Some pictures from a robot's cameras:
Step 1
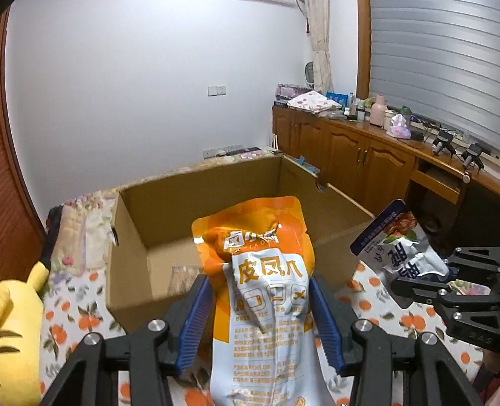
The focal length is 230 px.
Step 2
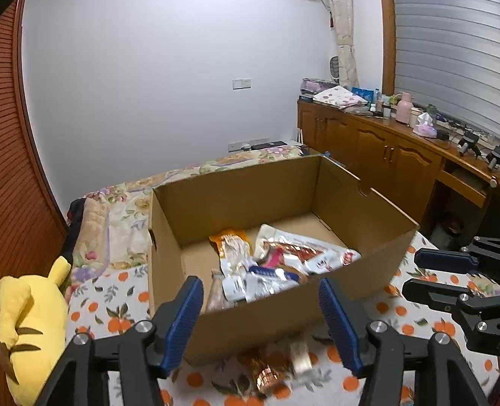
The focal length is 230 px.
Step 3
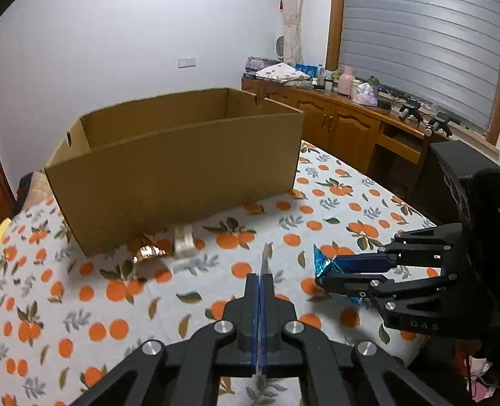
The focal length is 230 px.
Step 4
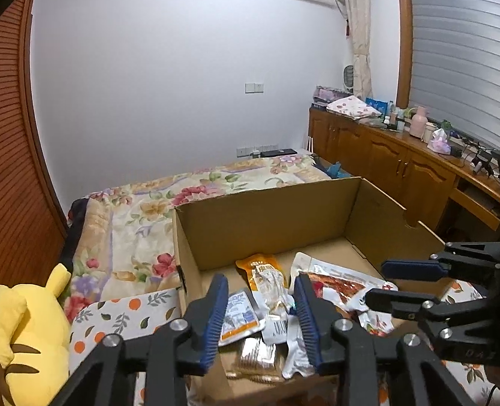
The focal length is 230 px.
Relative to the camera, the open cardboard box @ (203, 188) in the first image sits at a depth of 39.6 cm.
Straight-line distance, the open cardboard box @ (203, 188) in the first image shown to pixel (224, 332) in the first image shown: 31.5 cm.
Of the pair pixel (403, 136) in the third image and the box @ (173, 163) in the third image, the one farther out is pixel (403, 136) in the third image.
